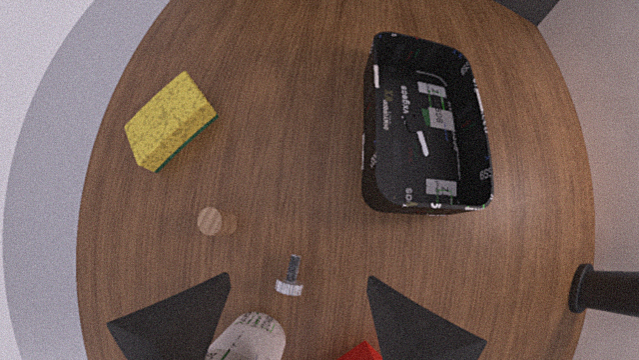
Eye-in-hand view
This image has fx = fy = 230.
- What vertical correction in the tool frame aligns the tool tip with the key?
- 0.099 meters up
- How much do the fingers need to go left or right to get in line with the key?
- 0.118 meters right
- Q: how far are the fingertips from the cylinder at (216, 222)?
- approximately 0.089 meters
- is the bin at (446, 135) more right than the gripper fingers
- yes
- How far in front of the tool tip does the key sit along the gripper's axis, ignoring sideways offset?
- approximately 0.116 meters
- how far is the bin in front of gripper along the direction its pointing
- approximately 0.117 meters
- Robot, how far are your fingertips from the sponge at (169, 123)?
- approximately 0.194 meters
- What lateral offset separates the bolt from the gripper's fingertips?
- 0.010 meters left
